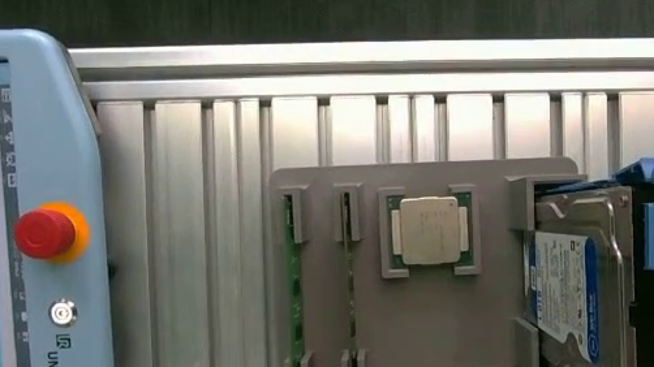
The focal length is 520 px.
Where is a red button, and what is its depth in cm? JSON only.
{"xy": [44, 231], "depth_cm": 29.1}
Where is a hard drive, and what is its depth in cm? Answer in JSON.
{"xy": [610, 253], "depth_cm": 21.5}
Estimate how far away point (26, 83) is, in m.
0.307
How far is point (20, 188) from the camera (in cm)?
30.9
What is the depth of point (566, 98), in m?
0.354
